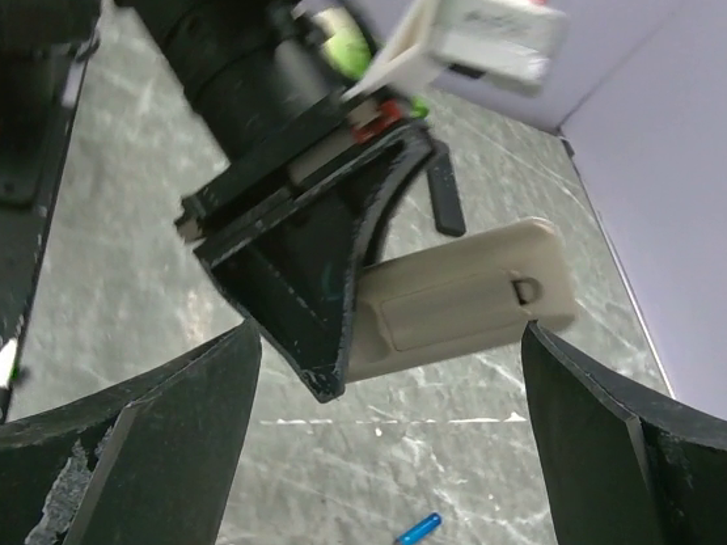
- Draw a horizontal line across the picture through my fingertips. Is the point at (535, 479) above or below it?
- below
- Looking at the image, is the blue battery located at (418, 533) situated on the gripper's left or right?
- right
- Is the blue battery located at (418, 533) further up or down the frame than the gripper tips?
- down
